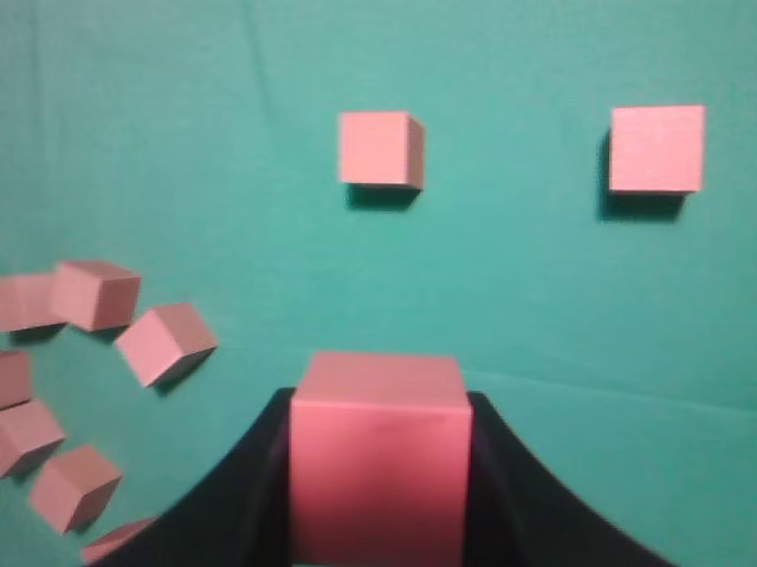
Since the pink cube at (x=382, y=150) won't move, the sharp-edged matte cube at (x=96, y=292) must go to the right in the image to meet it.
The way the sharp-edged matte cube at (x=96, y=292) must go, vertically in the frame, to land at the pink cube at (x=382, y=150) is up.
